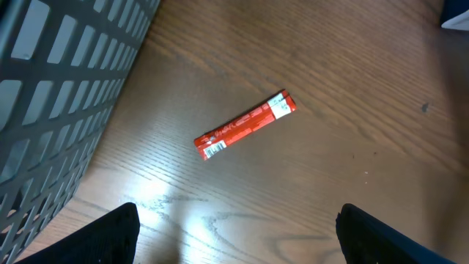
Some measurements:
<question>Compute the lateral displacement of the red packet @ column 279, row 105 from the center of the fingertips. Reply in plain English.</question>
<answer>With respect to the gripper tips, the lateral displacement of the red packet is 6.4 cm right.</answer>
<question>What is the forward (approach-axis) distance from the jaw tips to the barcode @ column 218, row 146? Reply in plain English.</question>
<answer>In the pointing direction, the distance still to close between the jaws and the barcode @ column 218, row 146 is 23.9 cm.</answer>
<question>How far should the hand move laterally to line up with the barcode @ column 218, row 146? Reply in plain English.</question>
<answer>Relative to the jaws, the side-to-side position of the barcode @ column 218, row 146 is 2.6 cm left.</answer>
